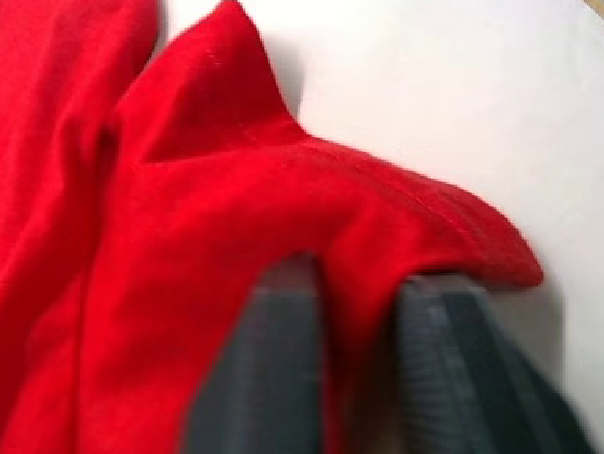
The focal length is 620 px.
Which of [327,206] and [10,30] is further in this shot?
[10,30]

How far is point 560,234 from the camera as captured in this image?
0.353ft

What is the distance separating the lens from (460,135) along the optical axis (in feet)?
0.412

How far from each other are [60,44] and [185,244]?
11.5cm

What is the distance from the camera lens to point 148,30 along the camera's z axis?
0.187m

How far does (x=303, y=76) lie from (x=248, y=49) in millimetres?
20

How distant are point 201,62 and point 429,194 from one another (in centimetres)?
6.2

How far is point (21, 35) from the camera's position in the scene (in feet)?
0.703

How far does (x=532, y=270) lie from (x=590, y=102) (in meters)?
0.039

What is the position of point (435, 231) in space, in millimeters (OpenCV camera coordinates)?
(19, 1, 90)

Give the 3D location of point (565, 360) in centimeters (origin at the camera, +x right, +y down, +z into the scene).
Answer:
(4.1, 2.1, 9.8)

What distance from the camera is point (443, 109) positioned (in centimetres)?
13.1

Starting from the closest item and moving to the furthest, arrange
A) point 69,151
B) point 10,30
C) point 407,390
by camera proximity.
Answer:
point 407,390 → point 69,151 → point 10,30

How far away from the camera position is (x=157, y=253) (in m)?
0.113

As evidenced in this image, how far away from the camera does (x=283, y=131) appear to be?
0.138 meters

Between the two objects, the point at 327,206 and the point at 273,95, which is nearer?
the point at 327,206

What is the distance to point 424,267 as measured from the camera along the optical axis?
3.24 inches

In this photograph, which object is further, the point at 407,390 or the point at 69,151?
the point at 69,151

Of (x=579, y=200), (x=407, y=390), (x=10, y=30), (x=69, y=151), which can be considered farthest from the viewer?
(x=10, y=30)

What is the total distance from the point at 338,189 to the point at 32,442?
76mm

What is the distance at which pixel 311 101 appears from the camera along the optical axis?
14.8 cm

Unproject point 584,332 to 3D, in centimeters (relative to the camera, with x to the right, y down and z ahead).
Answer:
(4.5, 1.7, 9.9)
